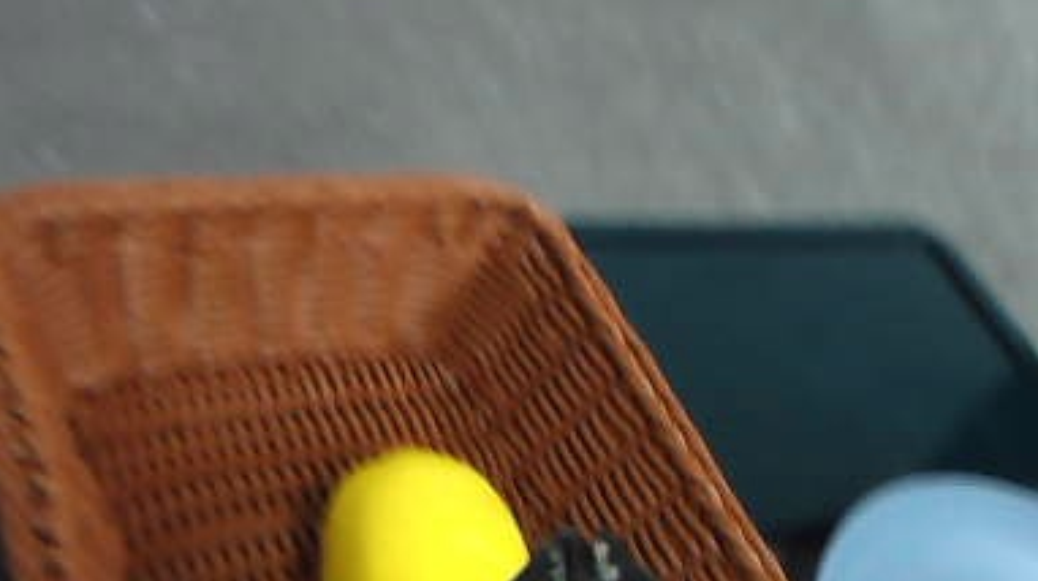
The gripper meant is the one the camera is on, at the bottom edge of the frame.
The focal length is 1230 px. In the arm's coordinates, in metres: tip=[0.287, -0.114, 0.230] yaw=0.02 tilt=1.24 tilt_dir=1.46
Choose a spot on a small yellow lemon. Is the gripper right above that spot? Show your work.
Small yellow lemon: at (411, 566)
Where the gripper would land: below the image
Gap right in the image ~ 0.011 m
Gap up in the image ~ 0.114 m
Image right, in the arm's axes = (cos(yaw), sin(yaw)) = (cos(0.02), sin(0.02)) = (1.000, 0.020)
Image up, in the arm's axes = (-sin(yaw), cos(yaw)) = (-0.020, 1.000)
Move = gap right * image right + gap up * image up = 0.011 * (1.000, 0.020) + 0.114 * (-0.020, 1.000) = (0.009, 0.114) m
Goal = tip + move = (0.287, -0.114) + (0.009, 0.114) = (0.296, 0.000) m
Length of the move = sqrt(0.009**2 + 0.114**2) = 0.114 m
Lined up (within 0.02 m)? 0.114 >= 0.02, so no
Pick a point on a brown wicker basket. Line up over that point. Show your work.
Brown wicker basket: at (183, 348)
Where the gripper would land: below the image
Gap right in the image ~ -0.063 m
Gap up in the image ~ 0.206 m
Image right, in the arm's axes = (cos(yaw), sin(yaw)) = (cos(0.02), sin(0.02)) = (1.000, 0.020)
Image up, in the arm's axes = (-sin(yaw), cos(yaw)) = (-0.020, 1.000)
Move = gap right * image right + gap up * image up = -0.063 * (1.000, 0.020) + 0.206 * (-0.020, 1.000) = (-0.067, 0.205) m
Goal = tip + move = (0.287, -0.114) + (-0.067, 0.205) = (0.220, 0.091) m
Length of the move = sqrt((-0.067)**2 + 0.205**2) = 0.216 m
Lined up already (within 0.02 m)? 0.216 >= 0.02, so no
